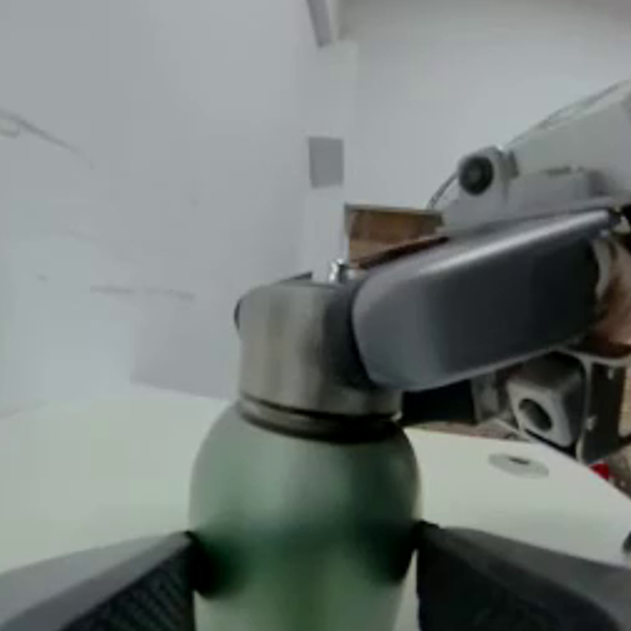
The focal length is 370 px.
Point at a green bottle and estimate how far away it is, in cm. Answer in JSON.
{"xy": [303, 485], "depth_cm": 7.5}
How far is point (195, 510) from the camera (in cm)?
8.8
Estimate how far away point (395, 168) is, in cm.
145.8
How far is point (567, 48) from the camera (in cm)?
129.3
